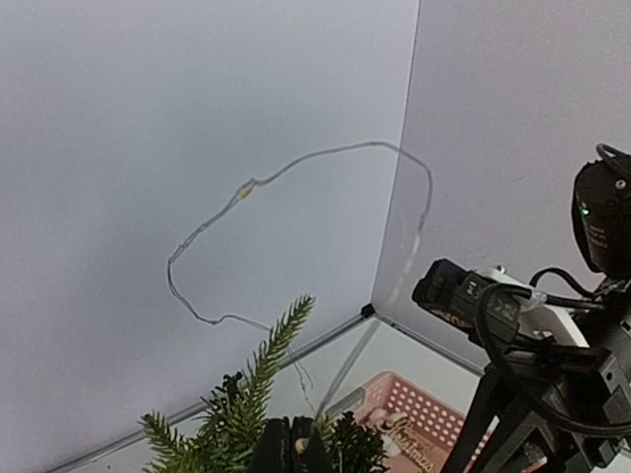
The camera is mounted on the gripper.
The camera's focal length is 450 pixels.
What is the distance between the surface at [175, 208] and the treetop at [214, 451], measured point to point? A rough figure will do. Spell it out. three hundred eighty-four millimetres
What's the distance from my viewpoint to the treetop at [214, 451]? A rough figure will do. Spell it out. one hundred ninety-three millimetres
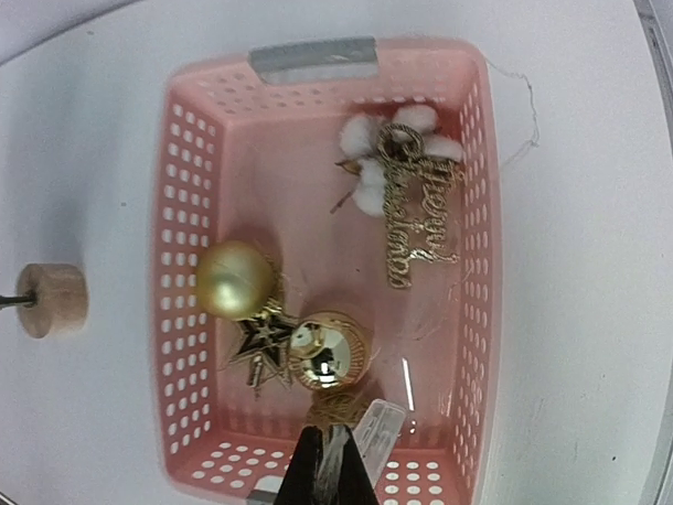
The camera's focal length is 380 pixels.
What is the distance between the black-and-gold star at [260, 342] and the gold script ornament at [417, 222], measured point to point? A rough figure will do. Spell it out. one hundred forty-nine millimetres
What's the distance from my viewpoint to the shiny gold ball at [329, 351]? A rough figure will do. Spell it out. two hundred thirty-six millimetres
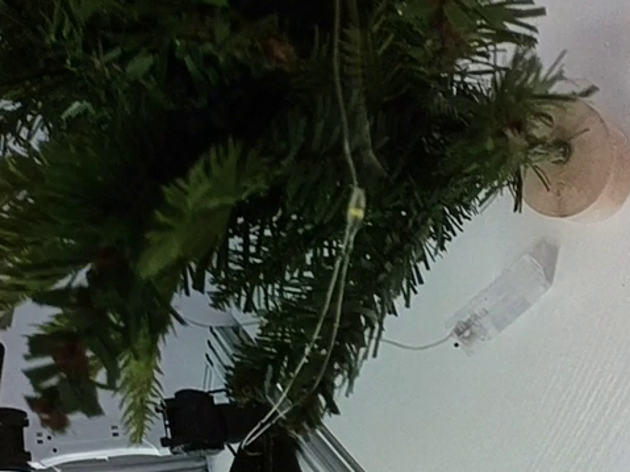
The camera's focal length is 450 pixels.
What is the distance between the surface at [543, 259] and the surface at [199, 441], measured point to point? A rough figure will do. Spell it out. four hundred seventy-one millimetres
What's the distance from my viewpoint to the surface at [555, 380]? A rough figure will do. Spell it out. two hundred eighty-five millimetres
